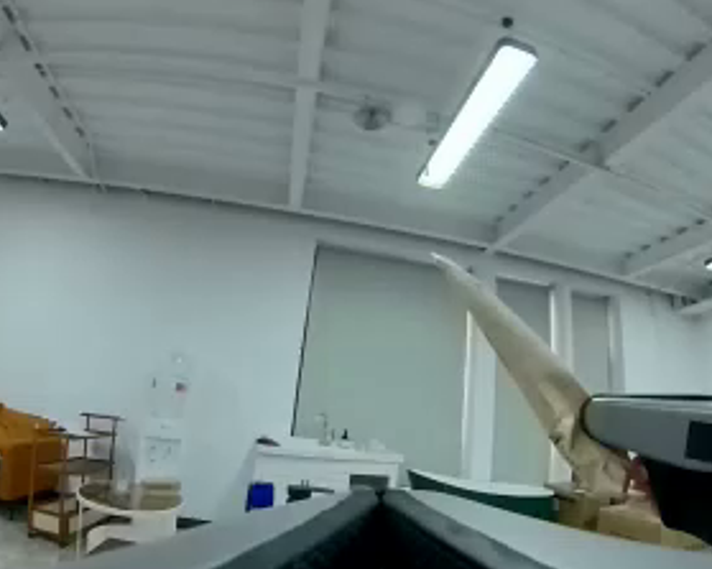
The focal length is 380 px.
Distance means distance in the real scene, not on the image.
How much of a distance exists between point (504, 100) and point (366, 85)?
2.916 feet

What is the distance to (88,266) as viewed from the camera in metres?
3.074

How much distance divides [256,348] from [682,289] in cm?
499.4

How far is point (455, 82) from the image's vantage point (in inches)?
83.40

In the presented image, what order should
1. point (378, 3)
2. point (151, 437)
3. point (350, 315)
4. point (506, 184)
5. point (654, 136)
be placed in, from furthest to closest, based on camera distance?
point (350, 315)
point (506, 184)
point (151, 437)
point (654, 136)
point (378, 3)

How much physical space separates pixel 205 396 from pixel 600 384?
4086mm

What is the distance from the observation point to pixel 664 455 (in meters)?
0.146

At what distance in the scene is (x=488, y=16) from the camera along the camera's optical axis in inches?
65.29

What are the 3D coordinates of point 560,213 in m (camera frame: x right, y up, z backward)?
(1.858, 0.671, -3.234)

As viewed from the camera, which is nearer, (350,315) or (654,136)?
(654,136)

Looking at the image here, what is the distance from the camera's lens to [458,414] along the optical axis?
344.4 centimetres

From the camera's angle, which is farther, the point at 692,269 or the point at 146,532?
the point at 692,269

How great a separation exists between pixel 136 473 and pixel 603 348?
4.709m

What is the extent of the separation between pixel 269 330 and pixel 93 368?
154.0 cm

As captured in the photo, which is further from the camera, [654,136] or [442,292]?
[442,292]

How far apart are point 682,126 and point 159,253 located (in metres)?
4.178

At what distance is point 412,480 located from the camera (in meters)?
2.713

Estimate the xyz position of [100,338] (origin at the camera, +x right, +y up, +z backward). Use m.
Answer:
(-2.165, -0.435, -2.931)

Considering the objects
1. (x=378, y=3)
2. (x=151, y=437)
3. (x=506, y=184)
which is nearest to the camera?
(x=378, y=3)

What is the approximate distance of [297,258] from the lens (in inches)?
138.91

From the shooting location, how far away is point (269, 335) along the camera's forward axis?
3.269 meters

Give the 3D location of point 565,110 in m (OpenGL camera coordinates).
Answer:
(1.319, 1.124, -2.156)

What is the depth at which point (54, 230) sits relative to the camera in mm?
3091
